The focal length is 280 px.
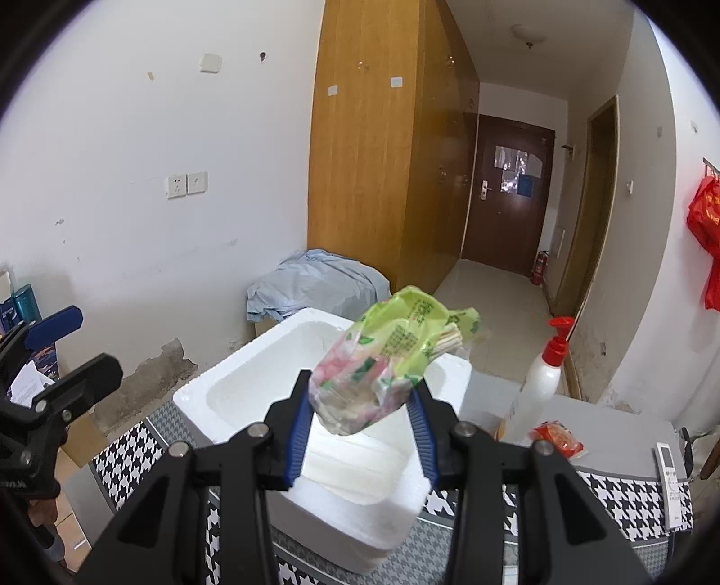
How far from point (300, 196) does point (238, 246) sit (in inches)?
19.33

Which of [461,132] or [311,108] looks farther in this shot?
[461,132]

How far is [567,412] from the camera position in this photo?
0.350m

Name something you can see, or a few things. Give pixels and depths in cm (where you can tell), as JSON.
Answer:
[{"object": "houndstooth cloth", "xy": [629, 494]}, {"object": "dark door", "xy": [509, 194], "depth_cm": 297.2}, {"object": "white foam box", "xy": [346, 466], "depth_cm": 26.9}, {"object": "tall wooden wardrobe", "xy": [369, 157], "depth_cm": 123.1}, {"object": "small red packet", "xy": [557, 438]}, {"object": "white remote control", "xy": [670, 467]}]

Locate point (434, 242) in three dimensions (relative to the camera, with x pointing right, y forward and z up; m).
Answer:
(0.573, 2.034, 0.493)

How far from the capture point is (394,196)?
4.128 ft

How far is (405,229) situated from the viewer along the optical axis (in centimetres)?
134.0

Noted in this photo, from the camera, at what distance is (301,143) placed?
128.3 cm

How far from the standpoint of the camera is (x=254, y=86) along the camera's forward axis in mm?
870

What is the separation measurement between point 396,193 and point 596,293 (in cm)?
147.4

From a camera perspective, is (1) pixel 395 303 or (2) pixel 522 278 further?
(2) pixel 522 278

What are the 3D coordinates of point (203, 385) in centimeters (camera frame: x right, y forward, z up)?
(-11.7, 17.5, -5.9)

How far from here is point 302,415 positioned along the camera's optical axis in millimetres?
89

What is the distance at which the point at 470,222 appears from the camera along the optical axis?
3390mm

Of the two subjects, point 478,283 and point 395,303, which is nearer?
point 395,303

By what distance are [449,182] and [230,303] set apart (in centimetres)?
184.9

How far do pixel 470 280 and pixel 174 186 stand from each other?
289.3 centimetres

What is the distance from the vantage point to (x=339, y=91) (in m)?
1.131
